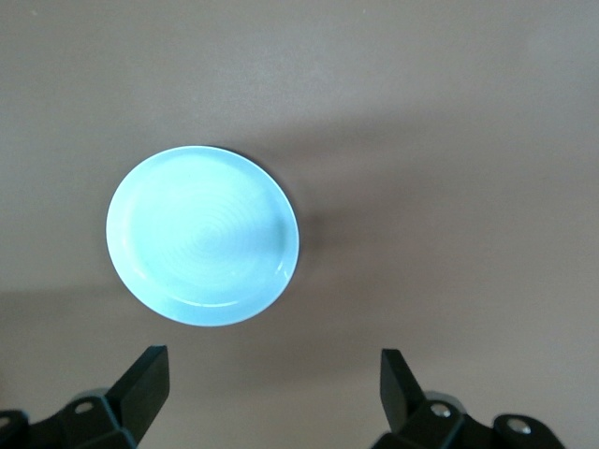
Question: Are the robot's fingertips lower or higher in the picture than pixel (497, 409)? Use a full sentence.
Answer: The robot's fingertips are higher in the picture.

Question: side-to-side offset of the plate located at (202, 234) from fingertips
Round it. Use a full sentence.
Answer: The lateral shift required before the jaws line up with the plate located at (202, 234) is 3 inches left.

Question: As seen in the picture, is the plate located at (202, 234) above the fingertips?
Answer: Yes.

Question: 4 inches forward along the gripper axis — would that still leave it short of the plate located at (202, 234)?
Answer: yes

